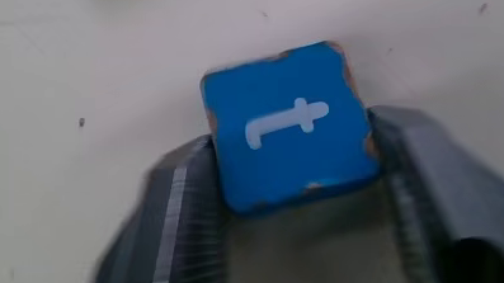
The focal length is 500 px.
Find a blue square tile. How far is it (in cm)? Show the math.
Location: (290, 127)
Edges: (271, 58), (305, 197)
Size in pixels = sqrt((305 - 271)^2 + (197 - 58)^2) = 143 px
Actual size: about 3.0 cm
Distance from the camera = focal length * actual size / size in pixels = 500 * 3.0 / 143 = 10.5 cm
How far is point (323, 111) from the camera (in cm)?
10.1
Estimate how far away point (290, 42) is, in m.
0.119
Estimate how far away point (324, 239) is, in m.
0.102
